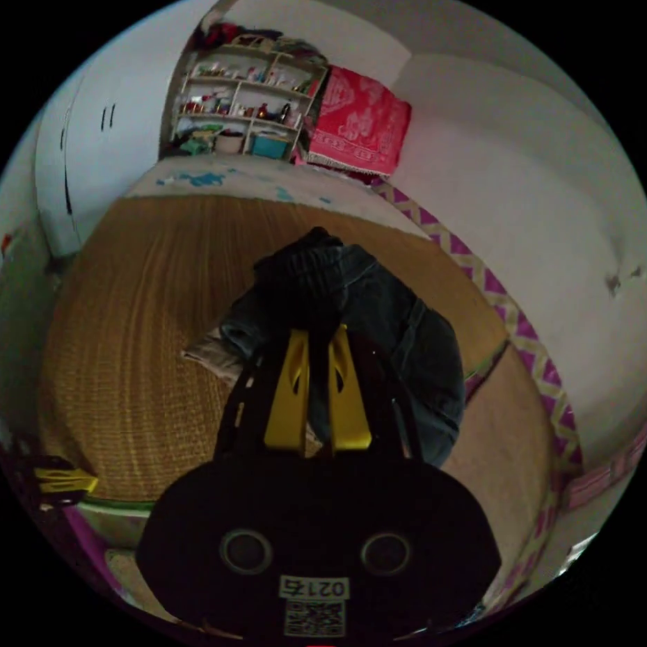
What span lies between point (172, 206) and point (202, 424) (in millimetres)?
758

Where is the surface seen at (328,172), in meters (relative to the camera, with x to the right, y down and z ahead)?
(0.046, -1.522, 1.654)

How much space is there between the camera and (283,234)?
63.3cm

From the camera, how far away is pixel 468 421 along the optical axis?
45.0 cm

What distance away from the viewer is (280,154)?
5.081ft

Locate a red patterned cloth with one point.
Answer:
(360, 122)

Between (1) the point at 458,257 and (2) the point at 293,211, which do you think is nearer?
(2) the point at 293,211

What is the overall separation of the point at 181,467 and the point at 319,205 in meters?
1.134

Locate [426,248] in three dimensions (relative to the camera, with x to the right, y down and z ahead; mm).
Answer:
(719, -530, 1220)

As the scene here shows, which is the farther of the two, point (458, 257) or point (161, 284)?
point (458, 257)

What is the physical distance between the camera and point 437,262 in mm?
1134

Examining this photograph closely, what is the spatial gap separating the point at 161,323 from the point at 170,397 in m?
0.153

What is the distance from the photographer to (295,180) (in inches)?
44.54

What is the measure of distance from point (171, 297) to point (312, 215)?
69.7cm

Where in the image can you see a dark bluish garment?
(411, 356)

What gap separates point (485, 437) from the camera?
0.433 metres

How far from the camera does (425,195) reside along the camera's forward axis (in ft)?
4.966

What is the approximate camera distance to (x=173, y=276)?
380 mm

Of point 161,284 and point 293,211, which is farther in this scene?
point 293,211
